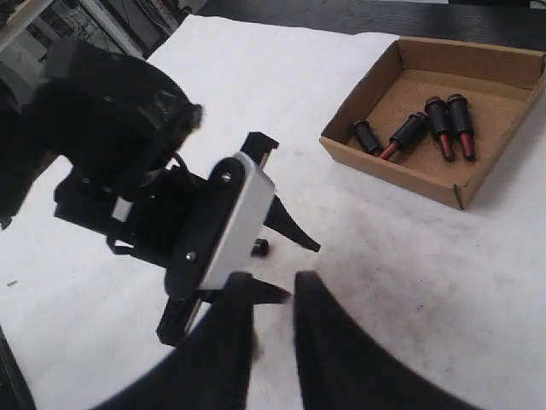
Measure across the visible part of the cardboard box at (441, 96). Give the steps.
Actual span ≈ 16.1 cm
Endpoints: (386, 180), (477, 44)
Span in the image = sqrt((477 - 386)^2 + (180 - 44)^2) = 164 px
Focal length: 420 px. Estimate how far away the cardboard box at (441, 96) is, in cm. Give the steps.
Depth = focal length * actual span / span in the image = 420 * 16.1 / 164 = 41.2 cm
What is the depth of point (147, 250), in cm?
24.6
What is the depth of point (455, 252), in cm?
35.2
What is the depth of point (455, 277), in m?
0.341
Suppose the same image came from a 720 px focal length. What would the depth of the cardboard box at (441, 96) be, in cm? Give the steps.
Depth = focal length * actual span / span in the image = 720 * 16.1 / 164 = 70.7 cm
